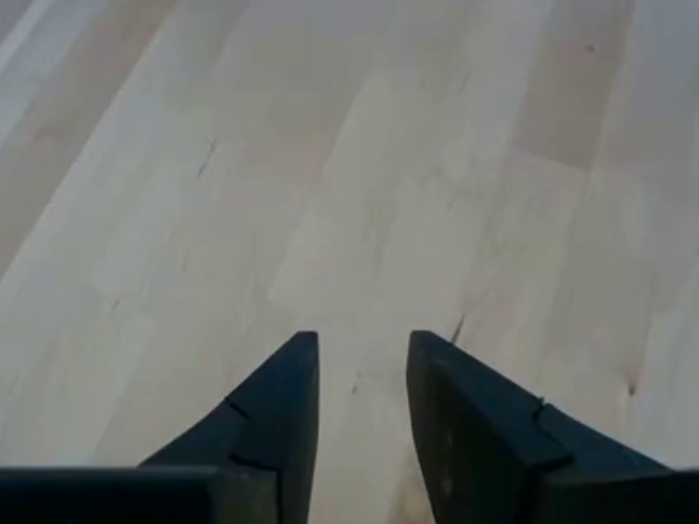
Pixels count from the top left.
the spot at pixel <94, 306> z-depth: 29.0 centimeters
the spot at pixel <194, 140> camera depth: 33.0 centimeters
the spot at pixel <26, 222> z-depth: 30.8 centimeters
